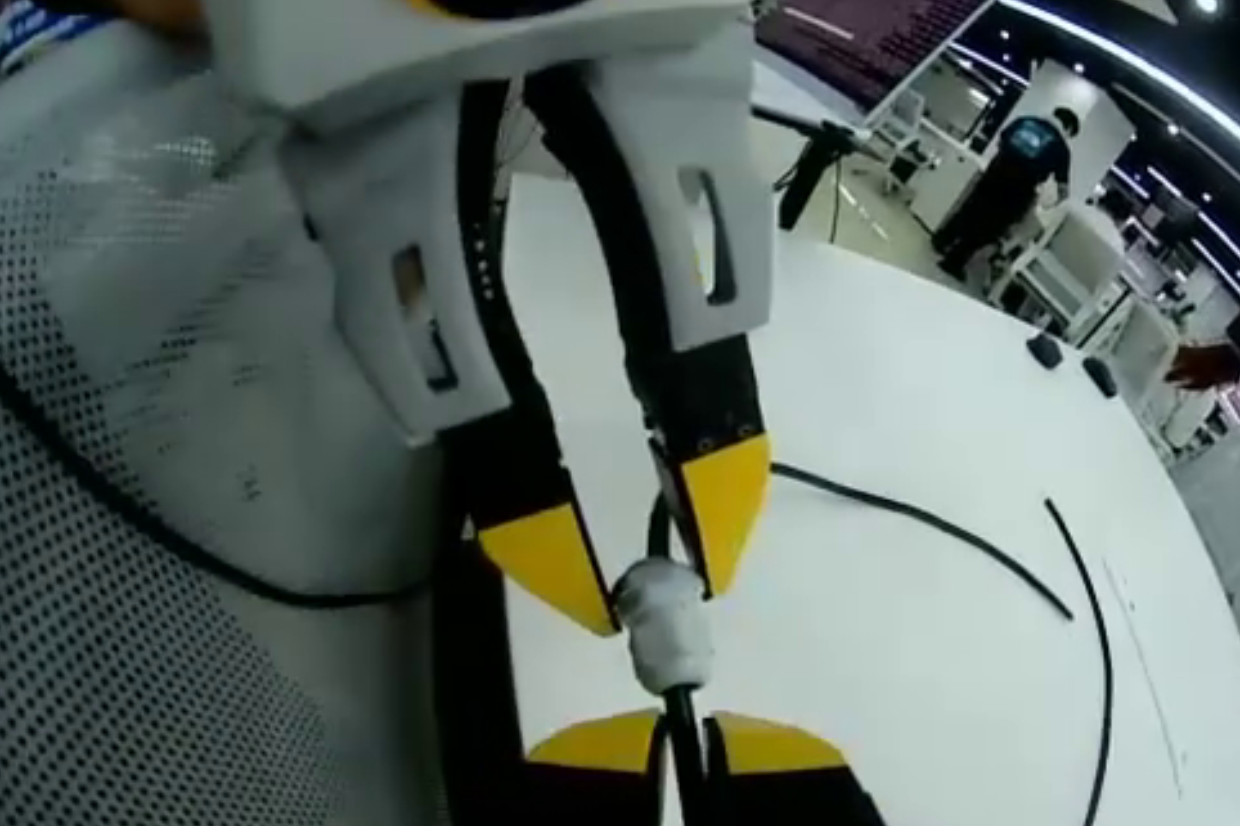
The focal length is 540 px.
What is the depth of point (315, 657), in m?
0.172
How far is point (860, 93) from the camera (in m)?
0.452
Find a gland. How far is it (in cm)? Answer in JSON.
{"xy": [662, 605], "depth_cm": 11.9}
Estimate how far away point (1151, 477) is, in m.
0.707
